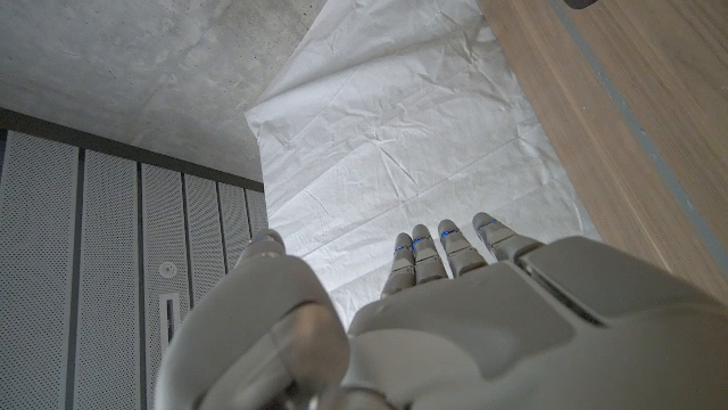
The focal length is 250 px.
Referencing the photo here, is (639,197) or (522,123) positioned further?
(522,123)

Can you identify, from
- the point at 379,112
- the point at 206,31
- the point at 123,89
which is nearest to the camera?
the point at 379,112

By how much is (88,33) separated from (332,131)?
872mm

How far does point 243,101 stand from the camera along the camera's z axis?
1235 mm

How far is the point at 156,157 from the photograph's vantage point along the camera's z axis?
1.373m

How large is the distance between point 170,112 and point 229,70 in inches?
14.75

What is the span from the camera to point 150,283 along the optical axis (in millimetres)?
1148

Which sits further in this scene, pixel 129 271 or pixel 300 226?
pixel 129 271

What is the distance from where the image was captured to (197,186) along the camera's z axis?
150.5 cm

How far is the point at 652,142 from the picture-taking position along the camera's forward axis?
9.68 inches

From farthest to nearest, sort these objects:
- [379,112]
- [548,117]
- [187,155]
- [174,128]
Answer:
[187,155]
[174,128]
[379,112]
[548,117]

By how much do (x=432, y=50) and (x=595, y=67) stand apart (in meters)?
0.448

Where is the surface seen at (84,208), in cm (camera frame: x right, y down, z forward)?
(-117.1, -3.3, 105.3)

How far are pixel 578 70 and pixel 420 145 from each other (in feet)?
1.160

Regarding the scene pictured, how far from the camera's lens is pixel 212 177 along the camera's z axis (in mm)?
1610

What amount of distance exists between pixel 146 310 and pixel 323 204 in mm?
972

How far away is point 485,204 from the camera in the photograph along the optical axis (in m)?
0.559

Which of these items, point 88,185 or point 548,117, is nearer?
point 548,117

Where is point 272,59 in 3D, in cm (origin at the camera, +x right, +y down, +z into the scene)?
(-39.6, -61.9, 107.7)

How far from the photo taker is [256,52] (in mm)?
1039

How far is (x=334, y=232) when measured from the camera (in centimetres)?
73.9

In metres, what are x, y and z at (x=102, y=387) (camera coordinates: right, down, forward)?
(-0.948, 0.564, 0.911)

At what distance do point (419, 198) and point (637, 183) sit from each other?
1.270 ft
